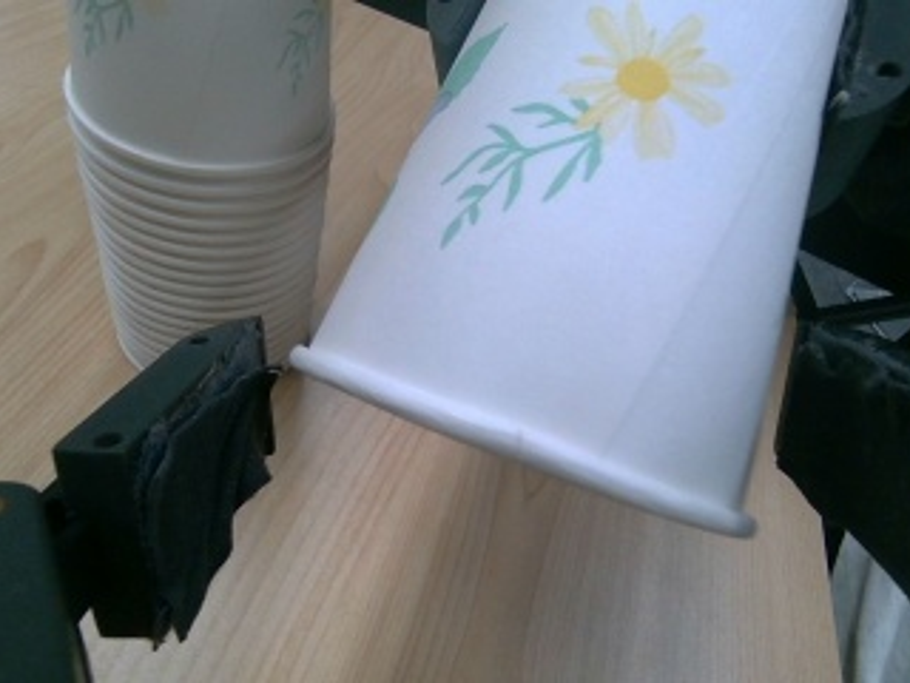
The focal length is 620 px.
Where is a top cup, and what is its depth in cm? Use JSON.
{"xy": [197, 75], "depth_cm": 14.1}
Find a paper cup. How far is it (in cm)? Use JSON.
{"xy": [553, 320], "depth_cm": 7.0}
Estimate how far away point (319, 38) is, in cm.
15.6
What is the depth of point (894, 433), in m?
0.068
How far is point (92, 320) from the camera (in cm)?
23.6
